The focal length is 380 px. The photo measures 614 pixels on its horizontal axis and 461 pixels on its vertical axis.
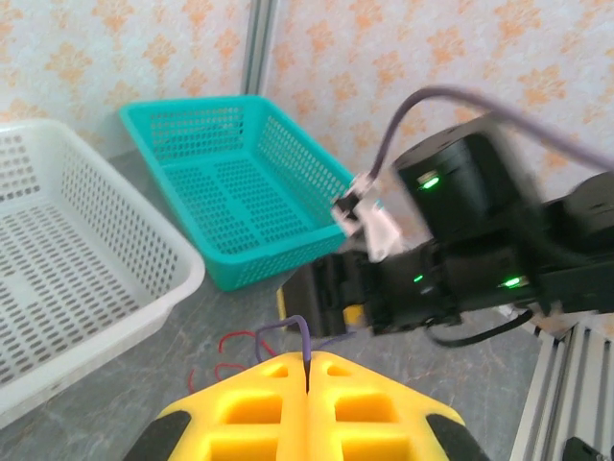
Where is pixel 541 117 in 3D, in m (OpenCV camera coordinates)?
(0.328, -0.156, 0.512)

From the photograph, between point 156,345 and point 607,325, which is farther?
point 607,325

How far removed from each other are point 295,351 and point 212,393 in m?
0.409

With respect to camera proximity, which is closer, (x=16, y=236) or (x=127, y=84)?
(x=16, y=236)

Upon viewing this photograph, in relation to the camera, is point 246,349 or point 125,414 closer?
point 125,414

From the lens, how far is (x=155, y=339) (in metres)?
0.418

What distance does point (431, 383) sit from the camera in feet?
1.501

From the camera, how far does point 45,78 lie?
0.488 metres

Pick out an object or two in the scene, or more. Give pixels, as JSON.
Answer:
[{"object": "thin purple-grey cable", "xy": [305, 344]}]

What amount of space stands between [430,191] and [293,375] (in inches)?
7.06

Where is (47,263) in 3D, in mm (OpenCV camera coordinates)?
(-305, 39, 448)

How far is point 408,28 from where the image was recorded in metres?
0.567

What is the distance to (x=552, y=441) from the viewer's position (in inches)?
17.38

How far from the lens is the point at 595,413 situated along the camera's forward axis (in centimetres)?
47.9

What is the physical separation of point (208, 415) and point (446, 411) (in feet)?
0.134

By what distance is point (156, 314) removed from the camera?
1.065 feet

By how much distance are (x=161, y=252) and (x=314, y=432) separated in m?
0.378

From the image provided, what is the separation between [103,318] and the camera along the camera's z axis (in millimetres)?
415
